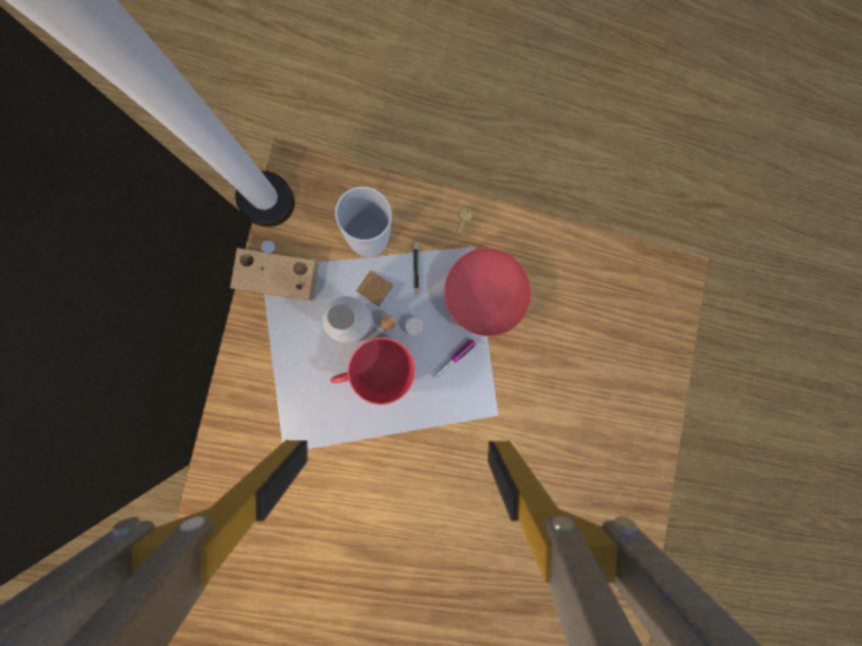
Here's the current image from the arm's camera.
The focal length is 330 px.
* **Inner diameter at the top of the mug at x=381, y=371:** 9.5 centimetres
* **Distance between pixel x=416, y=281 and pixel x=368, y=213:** 14.3 centimetres
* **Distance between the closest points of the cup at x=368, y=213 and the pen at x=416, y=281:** 4.5 centimetres
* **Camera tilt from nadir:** 8°
